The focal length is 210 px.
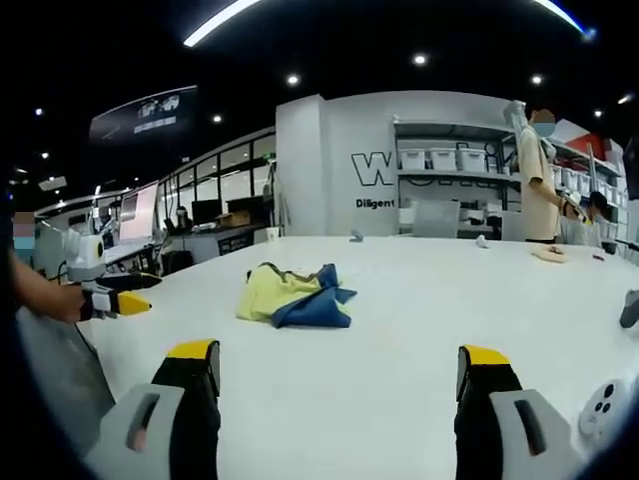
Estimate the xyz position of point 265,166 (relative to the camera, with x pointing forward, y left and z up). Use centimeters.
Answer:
(365.8, 126.8, 161.4)

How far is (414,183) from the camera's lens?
98.19 inches

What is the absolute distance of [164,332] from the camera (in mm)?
281

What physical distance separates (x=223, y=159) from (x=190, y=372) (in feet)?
16.613

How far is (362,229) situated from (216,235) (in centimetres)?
189.1

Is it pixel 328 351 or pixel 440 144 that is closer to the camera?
pixel 328 351

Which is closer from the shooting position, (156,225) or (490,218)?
(490,218)

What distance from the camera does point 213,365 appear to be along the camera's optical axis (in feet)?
0.269

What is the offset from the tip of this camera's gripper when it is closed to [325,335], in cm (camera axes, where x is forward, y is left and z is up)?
(17.8, 2.0, -7.4)

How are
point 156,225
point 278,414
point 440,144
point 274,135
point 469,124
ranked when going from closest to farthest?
point 278,414
point 469,124
point 440,144
point 274,135
point 156,225

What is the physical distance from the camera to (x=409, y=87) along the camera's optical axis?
2157 millimetres

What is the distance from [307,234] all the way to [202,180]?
3603mm

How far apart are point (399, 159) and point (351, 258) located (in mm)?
1769

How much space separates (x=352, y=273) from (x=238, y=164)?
4.298m

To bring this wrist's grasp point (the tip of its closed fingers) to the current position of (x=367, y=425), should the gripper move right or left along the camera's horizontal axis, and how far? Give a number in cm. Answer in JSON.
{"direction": "right", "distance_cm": 2.2}

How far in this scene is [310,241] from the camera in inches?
43.81

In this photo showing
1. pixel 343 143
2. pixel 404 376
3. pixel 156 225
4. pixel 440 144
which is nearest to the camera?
pixel 404 376

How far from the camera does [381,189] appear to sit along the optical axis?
266.4 cm

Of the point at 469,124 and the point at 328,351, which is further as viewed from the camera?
the point at 469,124

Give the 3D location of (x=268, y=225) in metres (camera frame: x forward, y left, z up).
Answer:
(2.823, 0.880, 0.355)

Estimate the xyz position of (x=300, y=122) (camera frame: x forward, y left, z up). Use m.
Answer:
(2.557, 0.444, 1.814)

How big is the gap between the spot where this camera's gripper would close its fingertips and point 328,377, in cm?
12.9

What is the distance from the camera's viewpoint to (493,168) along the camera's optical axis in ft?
6.701

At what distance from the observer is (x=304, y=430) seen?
5.53 inches

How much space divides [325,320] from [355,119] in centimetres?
299.2

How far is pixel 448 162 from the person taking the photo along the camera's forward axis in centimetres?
181.4

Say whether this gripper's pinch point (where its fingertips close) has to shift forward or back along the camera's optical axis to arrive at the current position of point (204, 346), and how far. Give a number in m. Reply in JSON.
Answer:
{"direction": "back", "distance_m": 0.041}
